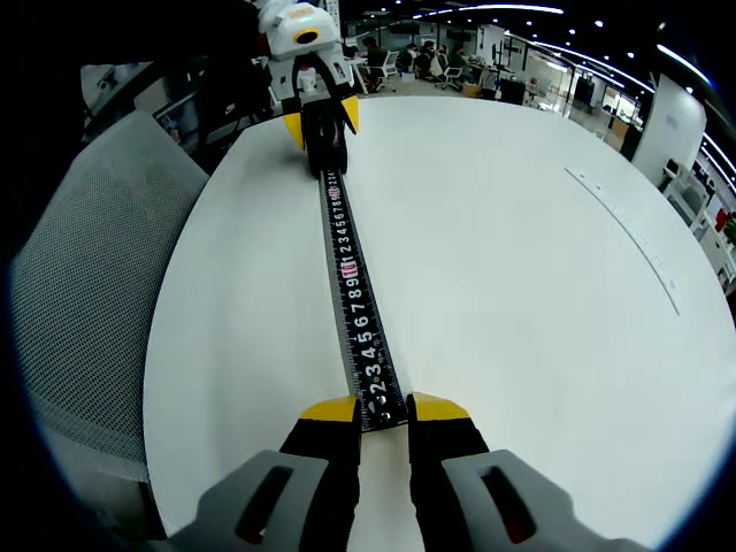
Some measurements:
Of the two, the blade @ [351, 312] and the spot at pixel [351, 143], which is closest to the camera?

the blade @ [351, 312]

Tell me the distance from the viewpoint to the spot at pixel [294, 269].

about 18.4 cm

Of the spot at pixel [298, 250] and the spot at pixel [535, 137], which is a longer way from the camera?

the spot at pixel [535, 137]

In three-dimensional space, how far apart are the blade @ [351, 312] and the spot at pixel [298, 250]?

about 8.5 cm

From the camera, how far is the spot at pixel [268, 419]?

about 12.0 cm

